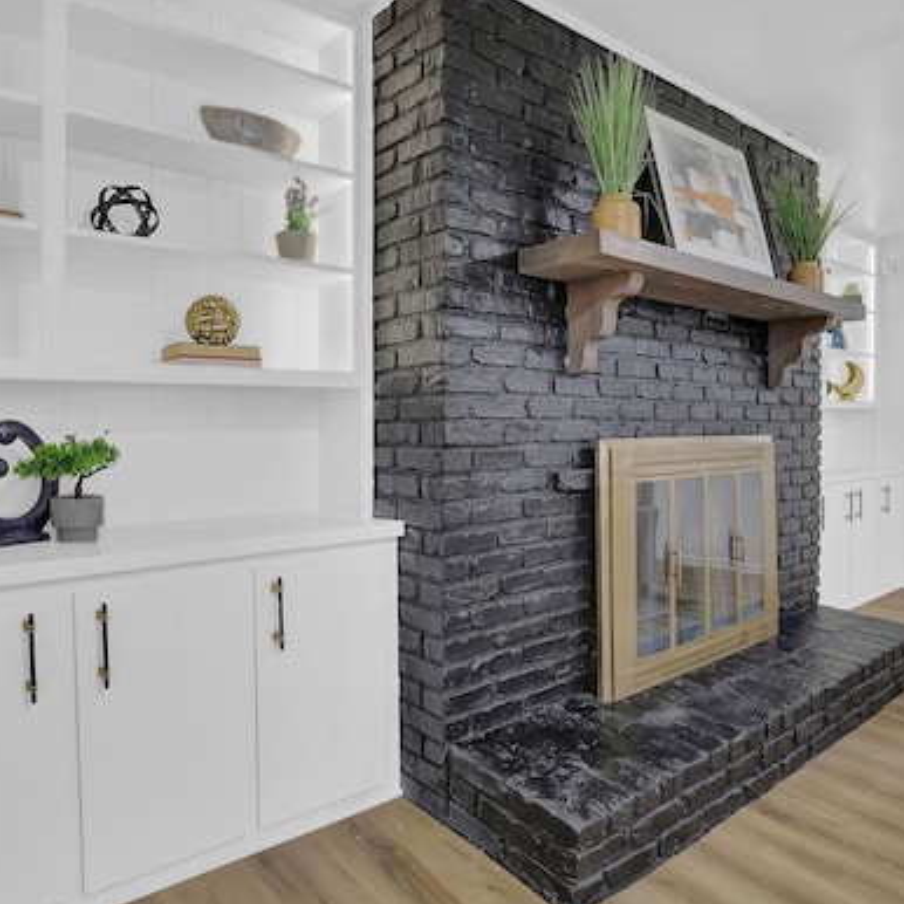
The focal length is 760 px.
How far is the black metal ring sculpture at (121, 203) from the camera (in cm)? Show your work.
Edge pixels: (89, 217), (160, 217)
Actual size ≈ 19.9 cm
Apparent size = 160 − 89 = 71 px
Distance from the camera = focal length × actual size / apparent size = 760 × 19.9 / 71 = 213.0 cm
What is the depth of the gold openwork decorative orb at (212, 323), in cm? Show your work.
Edge pixels: (184, 320), (240, 320)
Actual size ≈ 16.5 cm
Apparent size = 240 − 184 = 56 px
Distance from the camera = focal length × actual size / apparent size = 760 × 16.5 / 56 = 223.9 cm
